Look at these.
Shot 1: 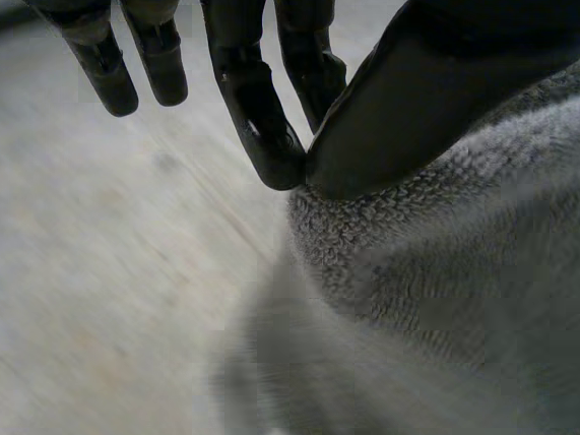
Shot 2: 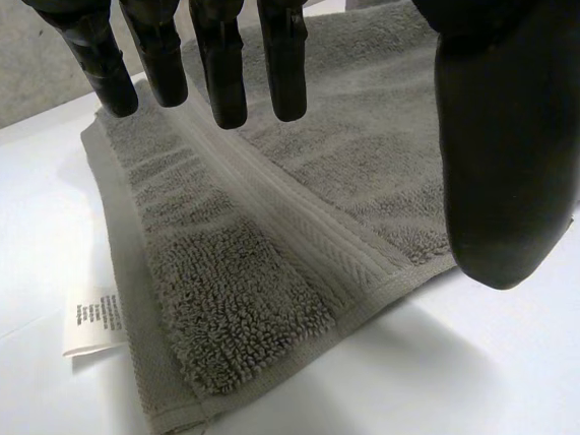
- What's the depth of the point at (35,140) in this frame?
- 51.9 centimetres.
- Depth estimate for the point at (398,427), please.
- It's roughly 15.1 centimetres from the lens.
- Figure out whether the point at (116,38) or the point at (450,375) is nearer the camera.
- The closer one is the point at (450,375).
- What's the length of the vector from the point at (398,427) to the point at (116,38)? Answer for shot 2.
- It comes to 68.6 centimetres.
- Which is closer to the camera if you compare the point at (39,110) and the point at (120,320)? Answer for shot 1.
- The point at (120,320) is closest.
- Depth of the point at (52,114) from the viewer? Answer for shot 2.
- Looks like 59.5 centimetres.
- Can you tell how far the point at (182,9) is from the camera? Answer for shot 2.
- About 67.1 centimetres.
